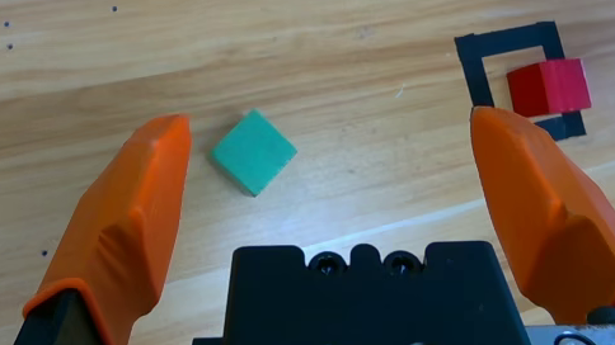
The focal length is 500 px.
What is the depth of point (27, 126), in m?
0.323
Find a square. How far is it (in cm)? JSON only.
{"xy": [478, 69], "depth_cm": 40.9}
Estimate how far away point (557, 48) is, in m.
0.431
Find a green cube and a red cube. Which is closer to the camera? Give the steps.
Green cube: at (254, 152), depth ≈ 31.4 cm
Red cube: at (548, 88), depth ≈ 37.7 cm
Depths: 31.4 < 37.7
Answer: green cube
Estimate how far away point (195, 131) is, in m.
0.348
